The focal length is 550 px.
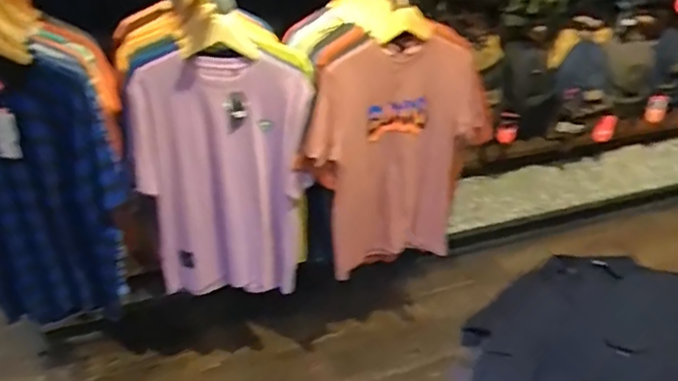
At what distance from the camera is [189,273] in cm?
172.8

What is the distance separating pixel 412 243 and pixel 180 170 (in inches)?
29.53

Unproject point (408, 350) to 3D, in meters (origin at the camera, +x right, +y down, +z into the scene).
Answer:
(0.240, 0.552, 1.912)

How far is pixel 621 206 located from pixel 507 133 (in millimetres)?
691

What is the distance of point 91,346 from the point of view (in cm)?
199.1

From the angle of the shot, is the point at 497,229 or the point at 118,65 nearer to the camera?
the point at 118,65

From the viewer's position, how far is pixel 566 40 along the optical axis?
2553mm

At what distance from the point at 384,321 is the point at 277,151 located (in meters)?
0.833

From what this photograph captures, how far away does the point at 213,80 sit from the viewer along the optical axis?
139.9 centimetres

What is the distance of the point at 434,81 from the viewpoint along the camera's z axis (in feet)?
4.920

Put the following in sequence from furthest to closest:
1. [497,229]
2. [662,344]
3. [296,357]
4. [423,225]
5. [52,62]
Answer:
[497,229] > [296,357] > [423,225] > [52,62] > [662,344]

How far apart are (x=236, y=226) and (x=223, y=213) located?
56mm

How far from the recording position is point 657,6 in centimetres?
249.4

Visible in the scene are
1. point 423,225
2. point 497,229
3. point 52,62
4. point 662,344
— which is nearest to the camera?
point 662,344

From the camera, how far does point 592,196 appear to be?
254.5cm

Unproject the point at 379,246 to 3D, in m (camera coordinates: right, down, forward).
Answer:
(0.127, 0.173, 1.725)

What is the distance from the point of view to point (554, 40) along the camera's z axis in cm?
253.1

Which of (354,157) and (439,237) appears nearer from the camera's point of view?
(354,157)

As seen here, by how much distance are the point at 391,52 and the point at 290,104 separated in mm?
294

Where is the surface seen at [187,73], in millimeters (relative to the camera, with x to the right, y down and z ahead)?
(-376, -290, 1371)

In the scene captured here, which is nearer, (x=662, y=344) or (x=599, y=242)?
(x=662, y=344)

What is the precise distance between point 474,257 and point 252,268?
3.440 feet

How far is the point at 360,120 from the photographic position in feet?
4.913
